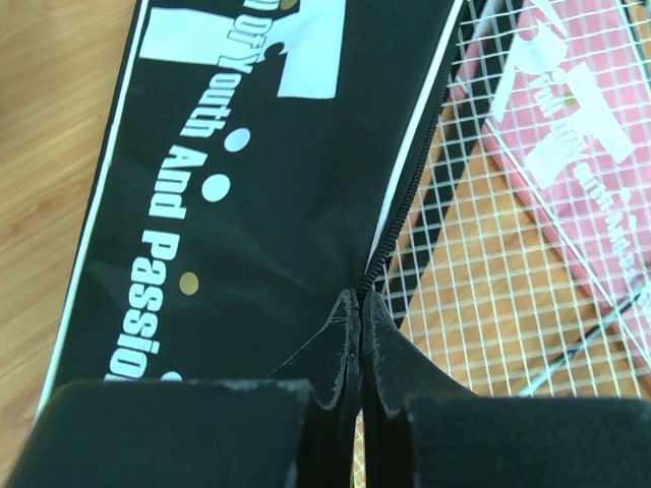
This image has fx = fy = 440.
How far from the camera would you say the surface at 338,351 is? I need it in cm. about 9.3 centimetres
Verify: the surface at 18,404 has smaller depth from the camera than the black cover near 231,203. no
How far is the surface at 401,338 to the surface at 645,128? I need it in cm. about 36.0 centimetres
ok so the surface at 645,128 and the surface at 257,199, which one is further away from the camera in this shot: the surface at 645,128
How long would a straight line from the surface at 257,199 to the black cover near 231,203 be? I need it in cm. about 1.3 centimetres
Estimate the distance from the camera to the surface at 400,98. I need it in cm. about 17.1 centimetres
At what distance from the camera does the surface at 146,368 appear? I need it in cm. about 19.5 centimetres
